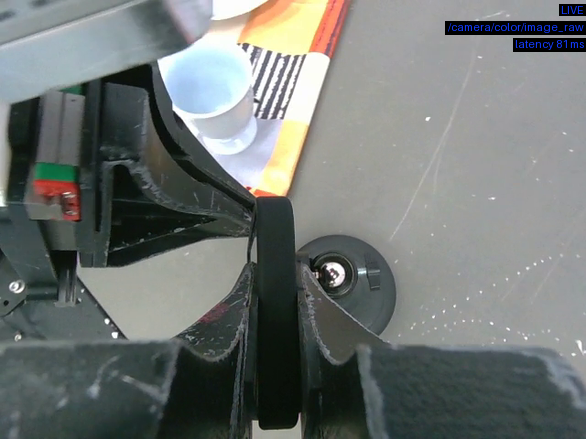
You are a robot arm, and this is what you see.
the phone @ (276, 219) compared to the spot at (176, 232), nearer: the phone @ (276, 219)
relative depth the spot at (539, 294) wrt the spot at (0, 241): 25.8 cm
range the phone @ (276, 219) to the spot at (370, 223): 27.9 cm
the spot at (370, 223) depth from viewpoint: 38.1 cm
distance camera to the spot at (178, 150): 13.3 cm
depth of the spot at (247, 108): 34.6 cm
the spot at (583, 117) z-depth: 39.9 cm
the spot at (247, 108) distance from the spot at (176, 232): 21.2 cm
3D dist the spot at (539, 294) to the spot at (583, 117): 21.2 cm
